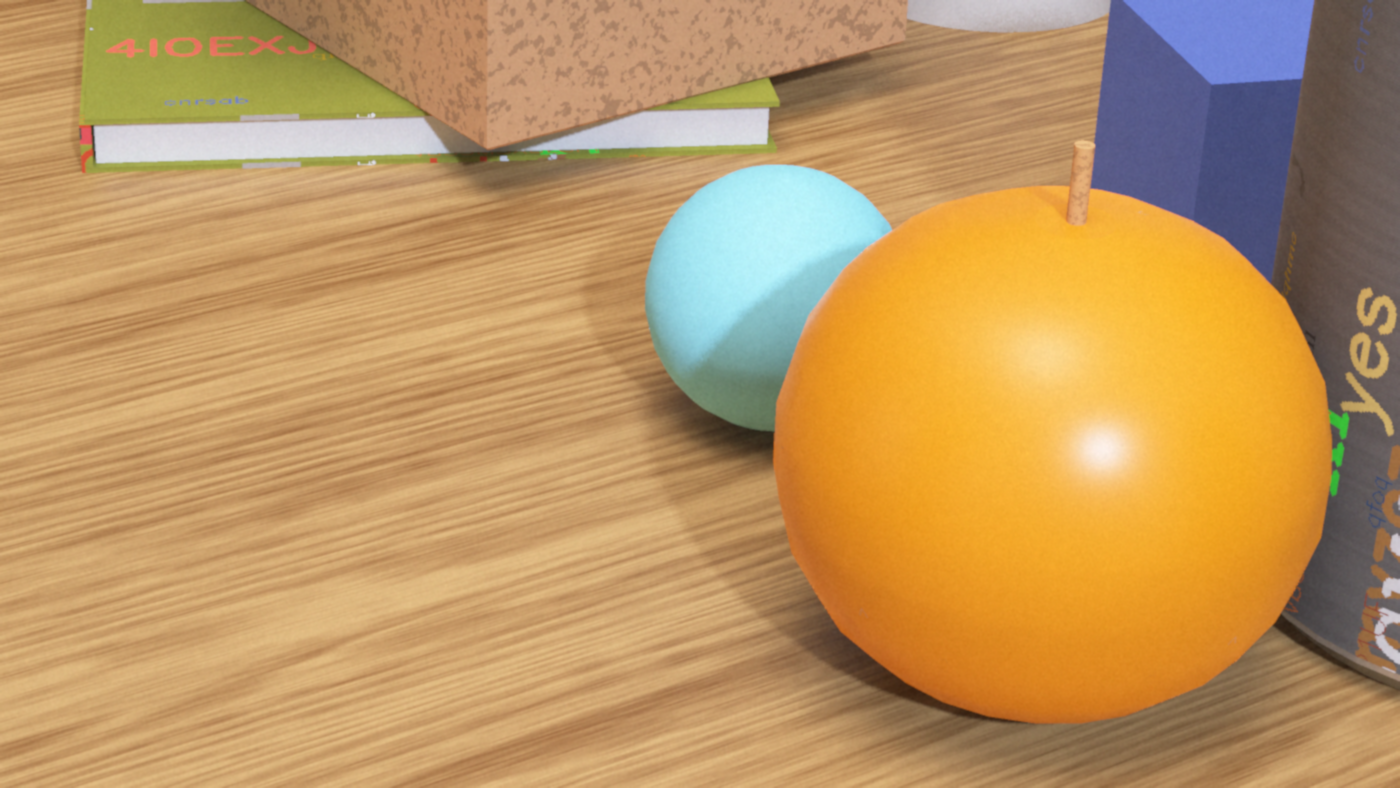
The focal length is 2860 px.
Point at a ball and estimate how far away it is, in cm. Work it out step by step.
Pixel: (750, 281)
Edge pixels: (684, 390), (813, 169)
Size in the image = √((813 − 684)² + (390 − 169)²) = 256 px
Physical size ≈ 3.8 cm
Distance = focal length × physical size / size in the image = 2860 × 3.8 / 256 = 42.5 cm
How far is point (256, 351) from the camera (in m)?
0.45
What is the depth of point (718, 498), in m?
0.41
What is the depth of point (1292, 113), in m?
0.46
